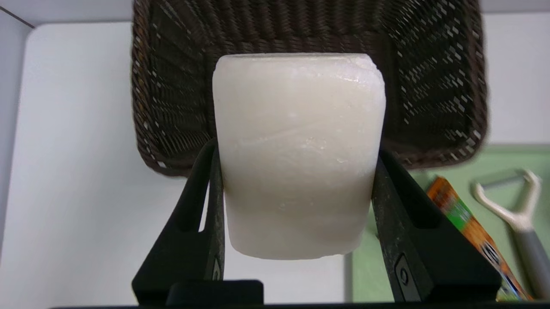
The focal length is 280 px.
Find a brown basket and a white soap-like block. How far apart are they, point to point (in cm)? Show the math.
Brown basket: at (419, 37), depth ≈ 28.8 cm
White soap-like block: at (300, 101), depth ≈ 10.1 cm
Offset in the image plane ≈ 17.7 cm
Depth offset = 28.8 - 10.1 = 18.7 cm
Straight-line distance = sqrt(offset in the image plane^2 + depth offset^2) = sqrt(17.7^2 + 18.7^2) = 25.7 cm
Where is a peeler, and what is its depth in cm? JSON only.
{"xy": [533, 256], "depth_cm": 28.5}
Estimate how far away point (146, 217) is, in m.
0.340
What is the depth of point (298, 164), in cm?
11.0
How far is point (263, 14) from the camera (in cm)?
30.8
